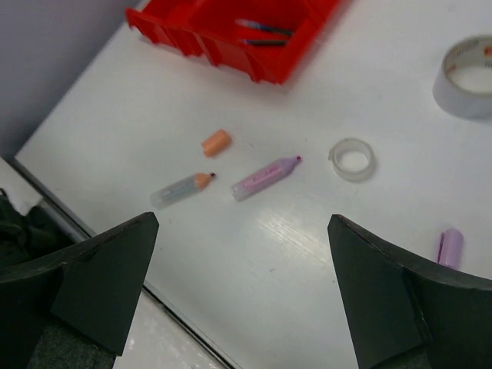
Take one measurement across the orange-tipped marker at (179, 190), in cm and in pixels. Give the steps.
True size ~ 10.5 cm
Edges: (151, 203), (215, 174)
Apparent size = sqrt((215 - 151)**2 + (203 - 174)**2) = 70 px
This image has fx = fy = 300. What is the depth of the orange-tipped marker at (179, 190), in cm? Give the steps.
Depth = focal length * true size / apparent size = 300 * 10.5 / 70 = 45.0 cm
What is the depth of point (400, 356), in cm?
7.8
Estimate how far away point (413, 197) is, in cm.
34.7
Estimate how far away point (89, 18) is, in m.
0.619
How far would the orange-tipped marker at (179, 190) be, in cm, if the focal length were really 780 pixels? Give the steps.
Depth = focal length * true size / apparent size = 780 * 10.5 / 70 = 117.0 cm
